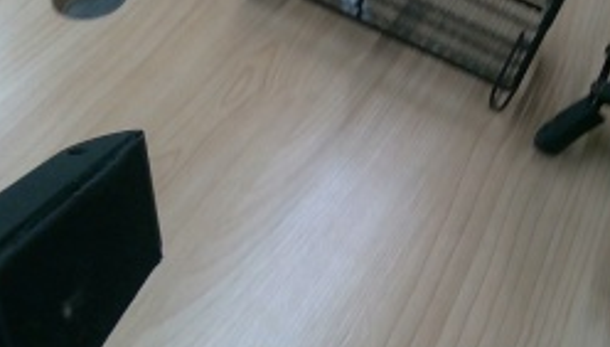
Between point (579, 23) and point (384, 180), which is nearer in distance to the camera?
point (384, 180)

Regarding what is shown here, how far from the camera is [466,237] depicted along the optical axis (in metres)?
0.280

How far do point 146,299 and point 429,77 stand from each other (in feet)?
0.688

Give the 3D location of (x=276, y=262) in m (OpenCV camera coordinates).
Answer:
(-0.013, 0.045, 0.277)

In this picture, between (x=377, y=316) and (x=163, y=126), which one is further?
(x=163, y=126)

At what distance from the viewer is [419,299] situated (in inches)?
10.36

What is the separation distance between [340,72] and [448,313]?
16.6 cm

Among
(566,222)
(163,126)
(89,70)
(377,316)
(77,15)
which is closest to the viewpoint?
(377,316)

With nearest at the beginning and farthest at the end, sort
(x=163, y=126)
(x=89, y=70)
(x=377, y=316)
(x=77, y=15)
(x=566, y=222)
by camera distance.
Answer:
(x=377, y=316) < (x=566, y=222) < (x=163, y=126) < (x=89, y=70) < (x=77, y=15)

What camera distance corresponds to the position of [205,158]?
31.1cm

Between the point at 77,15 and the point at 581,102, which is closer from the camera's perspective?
the point at 581,102

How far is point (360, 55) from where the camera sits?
0.350 metres

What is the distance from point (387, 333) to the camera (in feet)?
0.837

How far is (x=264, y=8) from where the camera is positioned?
0.375 metres

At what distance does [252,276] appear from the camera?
0.273 m

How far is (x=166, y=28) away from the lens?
367 mm

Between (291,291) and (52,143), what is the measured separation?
16.1 cm

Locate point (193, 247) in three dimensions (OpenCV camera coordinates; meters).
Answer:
(-0.055, 0.037, 0.283)

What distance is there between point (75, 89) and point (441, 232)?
0.764 ft

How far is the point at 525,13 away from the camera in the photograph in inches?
14.17

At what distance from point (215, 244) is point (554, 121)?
198 millimetres

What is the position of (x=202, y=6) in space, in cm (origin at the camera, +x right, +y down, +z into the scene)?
(-6.9, -11.6, 37.8)

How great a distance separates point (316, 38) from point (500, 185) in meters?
0.157
